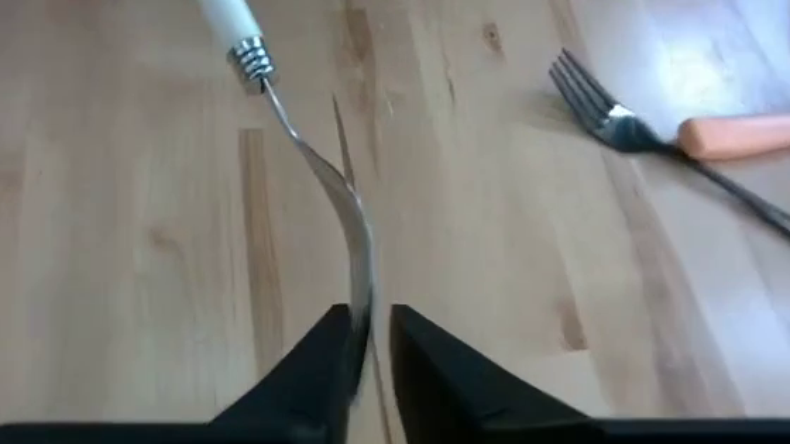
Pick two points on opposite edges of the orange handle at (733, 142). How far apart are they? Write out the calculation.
Actual size ≈ 1.9 cm
Endpoints: (733, 118), (734, 159)
Apparent size = √((734 − 733)² + (159 − 118)²) = 41 px
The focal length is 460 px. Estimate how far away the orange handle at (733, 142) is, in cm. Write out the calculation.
Depth = focal length × actual size / apparent size = 460 × 1.9 / 41 = 21.3 cm
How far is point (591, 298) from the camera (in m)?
0.190
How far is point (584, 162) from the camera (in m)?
0.210
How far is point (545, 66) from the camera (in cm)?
22.6
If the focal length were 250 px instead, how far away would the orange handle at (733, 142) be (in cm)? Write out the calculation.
Depth = focal length × actual size / apparent size = 250 × 1.9 / 41 = 11.6 cm
